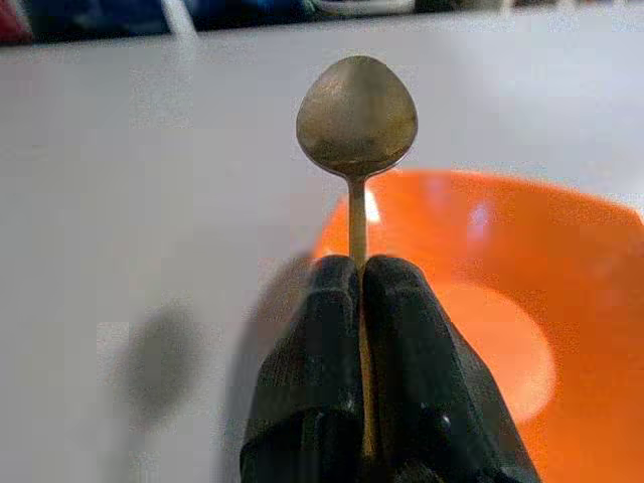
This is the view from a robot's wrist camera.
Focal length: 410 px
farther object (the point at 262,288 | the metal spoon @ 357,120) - The point at 262,288.
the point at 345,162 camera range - 13.3 cm.
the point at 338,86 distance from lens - 13.9 cm.
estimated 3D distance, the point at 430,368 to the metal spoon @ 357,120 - 9.3 cm.
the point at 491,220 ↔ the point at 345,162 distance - 13.3 cm.
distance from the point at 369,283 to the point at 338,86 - 7.9 cm.
